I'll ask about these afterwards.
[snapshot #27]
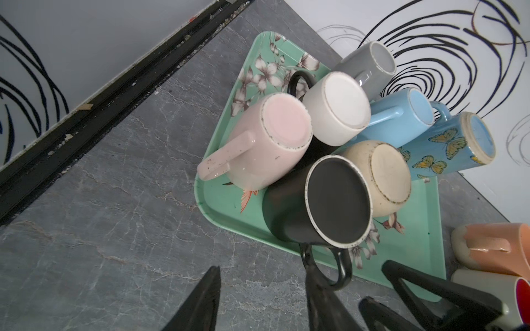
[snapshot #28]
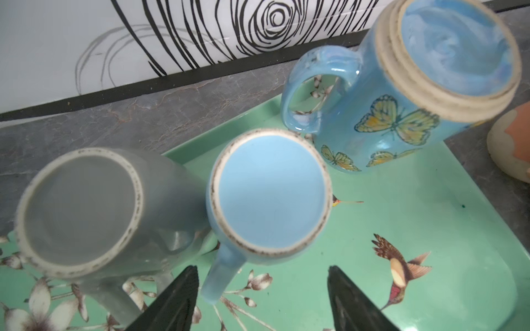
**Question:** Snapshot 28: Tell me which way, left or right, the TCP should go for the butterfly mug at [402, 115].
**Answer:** right

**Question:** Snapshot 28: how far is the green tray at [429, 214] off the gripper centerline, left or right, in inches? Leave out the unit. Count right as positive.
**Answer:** 7.1

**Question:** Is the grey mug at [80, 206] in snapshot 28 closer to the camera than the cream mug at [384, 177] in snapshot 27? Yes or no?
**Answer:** Yes.

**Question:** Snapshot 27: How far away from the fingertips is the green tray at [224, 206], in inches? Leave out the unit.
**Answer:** 5.4

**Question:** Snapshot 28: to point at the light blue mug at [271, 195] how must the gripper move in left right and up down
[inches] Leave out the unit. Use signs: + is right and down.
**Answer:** [0.2, -1.5]

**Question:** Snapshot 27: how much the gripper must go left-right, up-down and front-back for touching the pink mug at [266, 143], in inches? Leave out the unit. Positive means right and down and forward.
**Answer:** [0.2, -1.4, 3.3]

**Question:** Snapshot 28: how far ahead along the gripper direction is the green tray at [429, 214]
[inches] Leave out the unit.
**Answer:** 3.6

